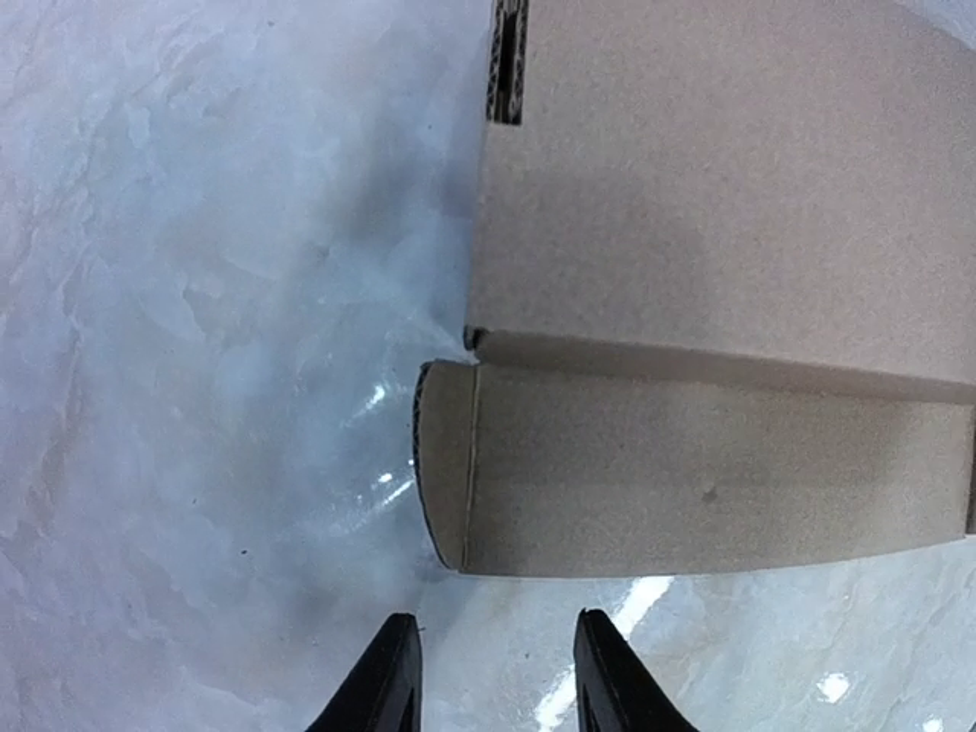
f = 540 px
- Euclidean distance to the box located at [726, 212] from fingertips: 3 inches
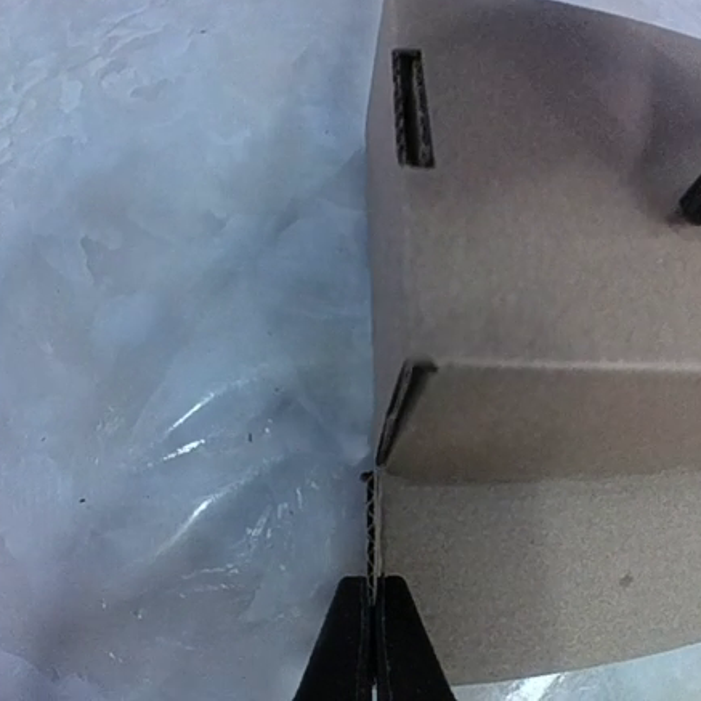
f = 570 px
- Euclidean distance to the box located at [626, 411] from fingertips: 2 inches
